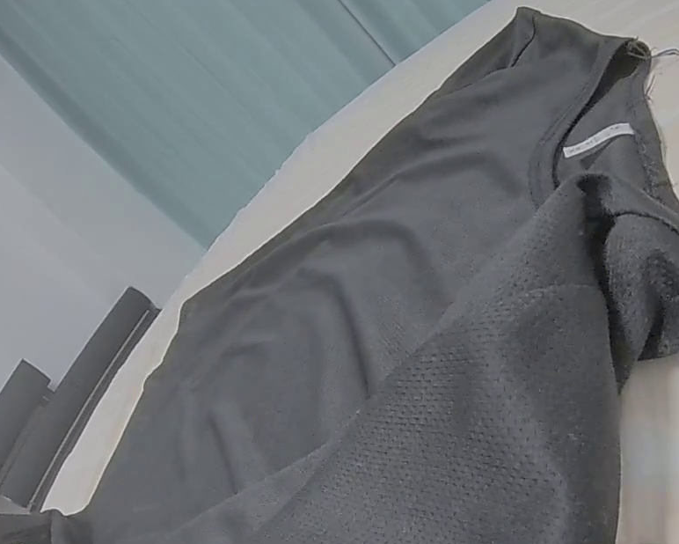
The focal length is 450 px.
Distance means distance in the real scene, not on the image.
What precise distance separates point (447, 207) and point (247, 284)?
0.285 meters

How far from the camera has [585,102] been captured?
20.6cm

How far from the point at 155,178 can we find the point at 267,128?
84.4 centimetres

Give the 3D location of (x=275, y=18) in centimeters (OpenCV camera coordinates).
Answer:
(-29.3, -98.9, 176.3)

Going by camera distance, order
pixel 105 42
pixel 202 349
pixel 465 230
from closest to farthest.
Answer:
pixel 465 230, pixel 202 349, pixel 105 42

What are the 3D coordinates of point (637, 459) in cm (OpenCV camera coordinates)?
(7.0, 4.5, 8.8)

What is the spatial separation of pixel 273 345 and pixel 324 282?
5.2 centimetres

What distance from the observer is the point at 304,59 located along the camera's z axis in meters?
1.843

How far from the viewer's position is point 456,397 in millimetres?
131

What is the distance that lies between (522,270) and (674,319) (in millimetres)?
50

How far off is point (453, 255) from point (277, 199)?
0.749 meters

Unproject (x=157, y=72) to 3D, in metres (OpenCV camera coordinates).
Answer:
(-0.886, -0.925, 2.138)

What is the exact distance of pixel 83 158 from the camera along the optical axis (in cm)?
254.1

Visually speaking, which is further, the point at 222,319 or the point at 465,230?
the point at 222,319

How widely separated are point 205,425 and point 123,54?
2350mm

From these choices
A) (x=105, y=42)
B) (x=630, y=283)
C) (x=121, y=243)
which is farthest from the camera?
(x=121, y=243)

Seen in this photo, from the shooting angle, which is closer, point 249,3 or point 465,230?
point 465,230

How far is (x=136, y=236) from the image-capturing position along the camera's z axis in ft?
8.677

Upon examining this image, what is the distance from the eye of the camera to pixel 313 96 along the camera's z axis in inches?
76.68

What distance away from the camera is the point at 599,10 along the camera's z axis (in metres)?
0.347

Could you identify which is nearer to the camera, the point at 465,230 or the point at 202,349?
the point at 465,230

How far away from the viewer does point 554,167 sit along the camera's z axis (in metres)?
0.186

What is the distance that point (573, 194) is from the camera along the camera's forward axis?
0.132 metres
